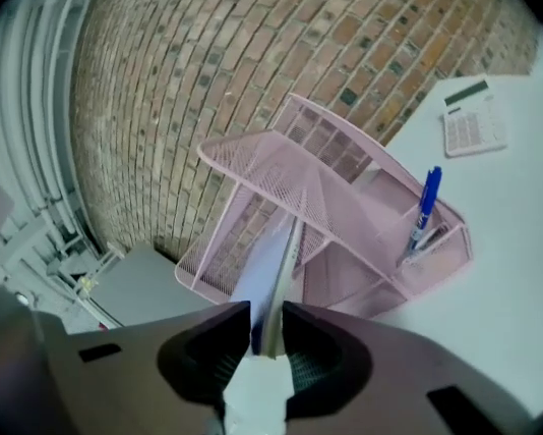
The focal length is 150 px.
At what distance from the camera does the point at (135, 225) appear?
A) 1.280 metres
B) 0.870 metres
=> B)
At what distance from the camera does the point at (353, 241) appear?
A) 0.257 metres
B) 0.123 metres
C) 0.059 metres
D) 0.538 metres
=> B)
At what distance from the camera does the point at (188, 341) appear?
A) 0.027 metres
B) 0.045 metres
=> B)
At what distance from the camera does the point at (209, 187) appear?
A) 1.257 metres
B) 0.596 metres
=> B)
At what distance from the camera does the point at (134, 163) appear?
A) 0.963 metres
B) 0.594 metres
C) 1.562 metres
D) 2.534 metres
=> B)
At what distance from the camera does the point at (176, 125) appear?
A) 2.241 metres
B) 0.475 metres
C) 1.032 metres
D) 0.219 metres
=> B)
